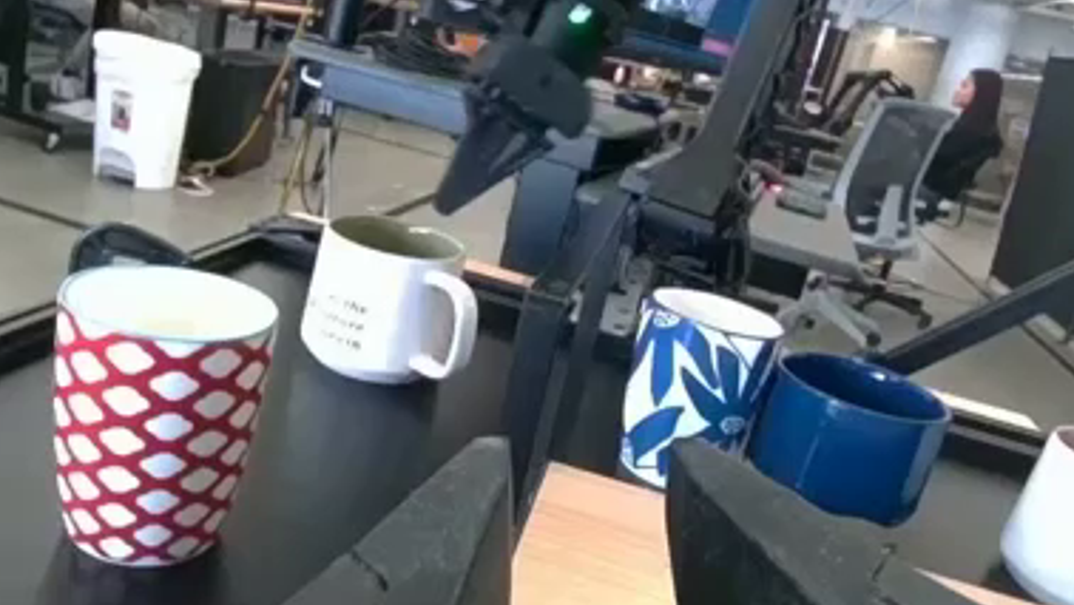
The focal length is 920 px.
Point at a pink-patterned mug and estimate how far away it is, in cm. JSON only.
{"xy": [163, 359], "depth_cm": 34.2}
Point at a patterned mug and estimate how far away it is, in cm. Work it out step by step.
Position in the image: (706, 350)
Edges: (632, 373), (757, 412)
Size in the image = sqrt((757 - 632)**2 + (412 - 373)**2) = 131 px
True size ~ 7.7 cm
Distance from the camera = focal length * true size / size in the image = 920 * 7.7 / 131 = 54.1 cm
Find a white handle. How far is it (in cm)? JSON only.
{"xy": [438, 279], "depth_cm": 60.9}
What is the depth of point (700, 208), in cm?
73.5
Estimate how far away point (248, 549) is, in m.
0.42
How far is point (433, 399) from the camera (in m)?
0.63
